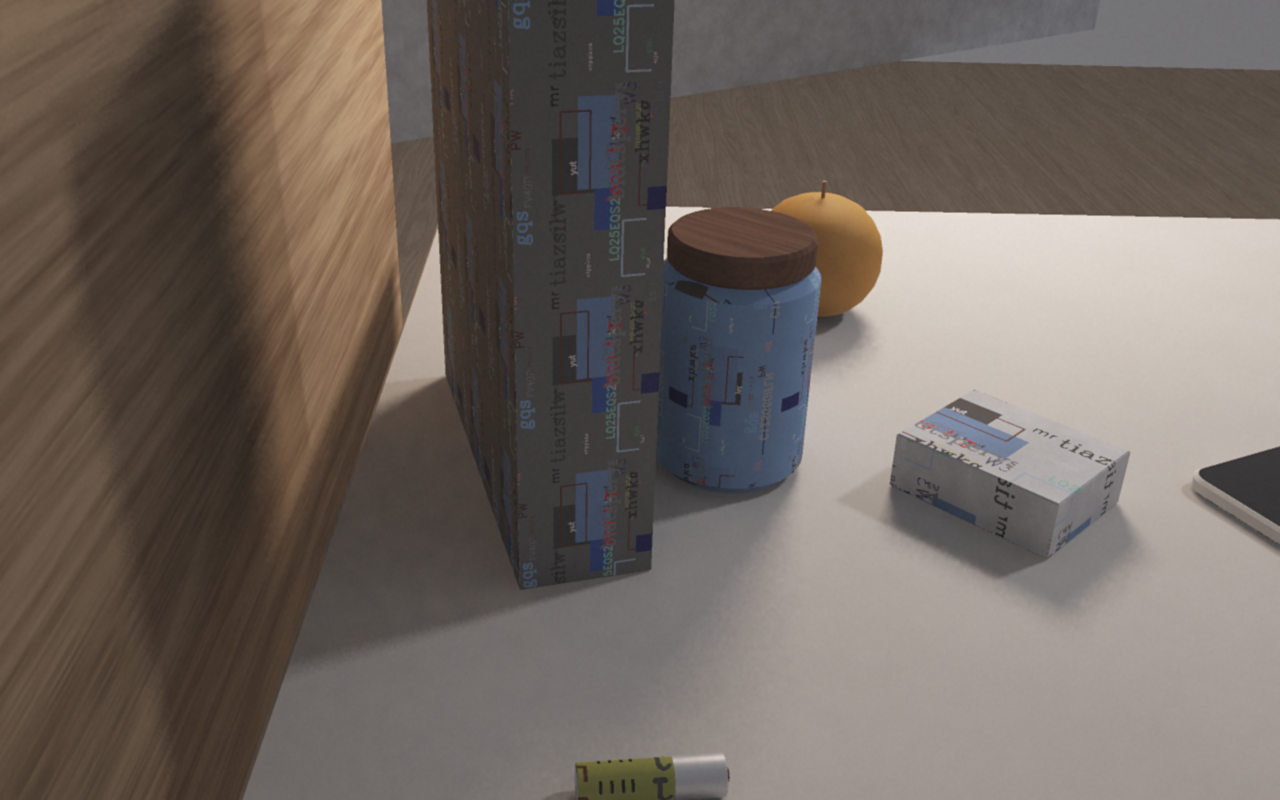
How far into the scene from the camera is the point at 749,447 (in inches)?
22.53

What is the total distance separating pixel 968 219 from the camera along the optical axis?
93.4cm

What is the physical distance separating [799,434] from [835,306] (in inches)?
6.86

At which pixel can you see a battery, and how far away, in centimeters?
(653,778), 41.2 centimeters

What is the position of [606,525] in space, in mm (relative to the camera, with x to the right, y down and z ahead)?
(-14, 52, 516)

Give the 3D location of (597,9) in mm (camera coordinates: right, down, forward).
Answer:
(-14, -129, 416)

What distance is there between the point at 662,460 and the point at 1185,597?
0.774 feet

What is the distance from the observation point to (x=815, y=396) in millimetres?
678

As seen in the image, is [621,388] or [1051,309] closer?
[621,388]

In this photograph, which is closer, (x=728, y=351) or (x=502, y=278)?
(x=502, y=278)

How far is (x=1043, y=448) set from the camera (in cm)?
57.7

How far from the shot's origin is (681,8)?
4.307m

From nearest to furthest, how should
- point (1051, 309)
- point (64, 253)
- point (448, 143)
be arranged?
1. point (64, 253)
2. point (448, 143)
3. point (1051, 309)

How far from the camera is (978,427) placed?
0.593 meters

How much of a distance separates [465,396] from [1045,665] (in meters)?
0.294

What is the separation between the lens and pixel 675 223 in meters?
0.567

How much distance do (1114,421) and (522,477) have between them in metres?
0.343

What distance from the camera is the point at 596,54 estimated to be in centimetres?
42.3
